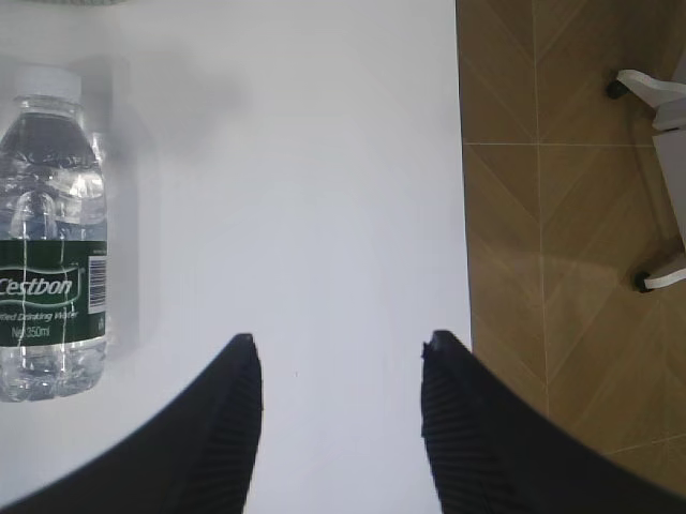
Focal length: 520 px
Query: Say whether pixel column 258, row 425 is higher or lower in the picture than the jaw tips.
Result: lower
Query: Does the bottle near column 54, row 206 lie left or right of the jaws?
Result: left
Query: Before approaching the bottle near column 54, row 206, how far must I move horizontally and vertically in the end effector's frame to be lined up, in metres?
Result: 0.146 to the left / 0.026 down
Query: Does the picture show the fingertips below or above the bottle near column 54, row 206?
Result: below
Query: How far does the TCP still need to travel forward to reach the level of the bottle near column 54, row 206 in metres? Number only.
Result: 0.163
